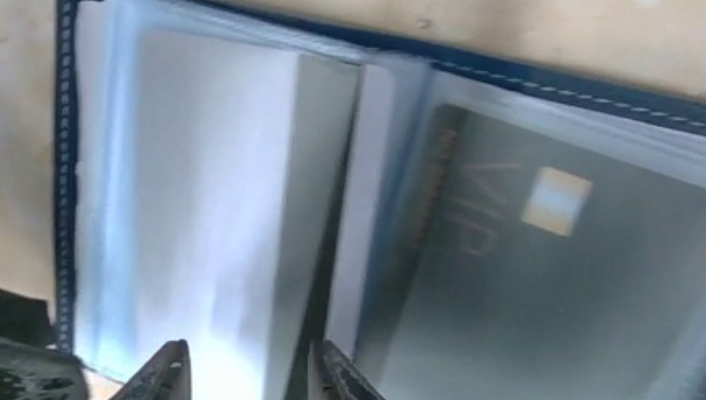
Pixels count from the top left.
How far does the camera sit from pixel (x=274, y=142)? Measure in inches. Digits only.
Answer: 5.5
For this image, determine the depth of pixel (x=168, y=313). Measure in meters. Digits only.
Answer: 0.161
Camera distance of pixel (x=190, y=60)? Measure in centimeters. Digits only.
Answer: 14.1
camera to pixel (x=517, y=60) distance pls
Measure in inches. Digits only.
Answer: 5.4
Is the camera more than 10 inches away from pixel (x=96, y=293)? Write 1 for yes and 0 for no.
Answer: 0
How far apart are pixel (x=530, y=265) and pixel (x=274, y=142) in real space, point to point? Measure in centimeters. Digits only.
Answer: 5.3
